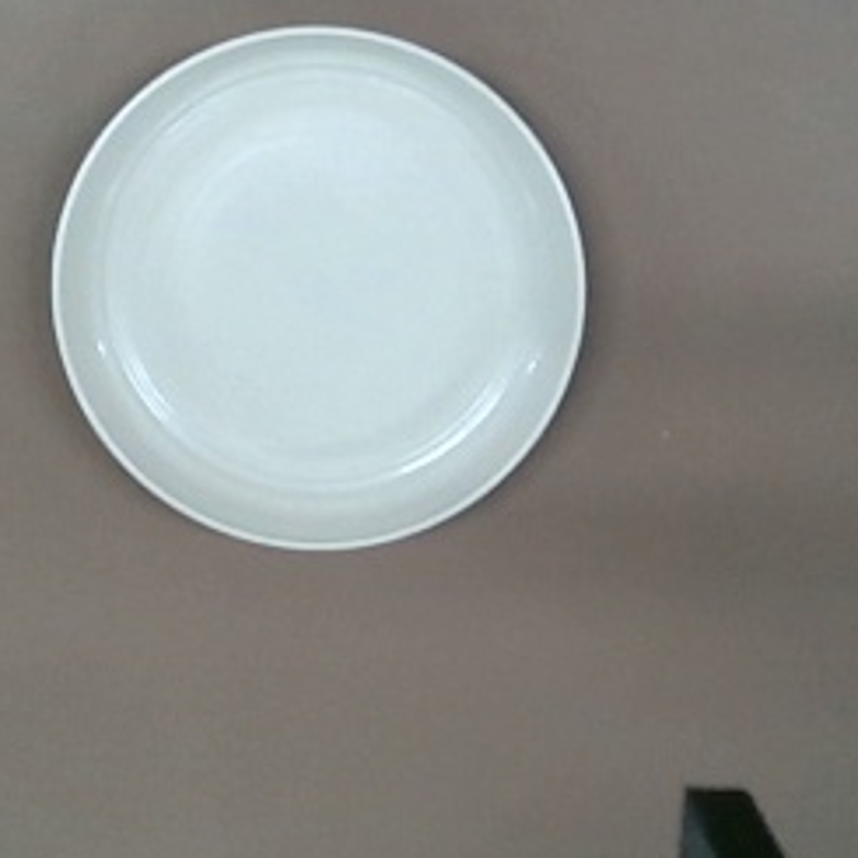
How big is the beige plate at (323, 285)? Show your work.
Real size ≈ 20.0 cm
Opposite edges: (50, 287), (586, 287)
Size in the image = 586 - 50 = 536 px
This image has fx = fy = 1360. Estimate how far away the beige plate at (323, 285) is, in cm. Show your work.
Depth = focal length * real size / size in the image = 1360 * 20.0 / 536 = 50.7 cm
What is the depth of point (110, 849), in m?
0.576
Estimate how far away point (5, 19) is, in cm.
50.8
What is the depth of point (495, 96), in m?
0.489
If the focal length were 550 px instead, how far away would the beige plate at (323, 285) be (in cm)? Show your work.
Depth = focal length * real size / size in the image = 550 * 20.0 / 536 = 20.5 cm
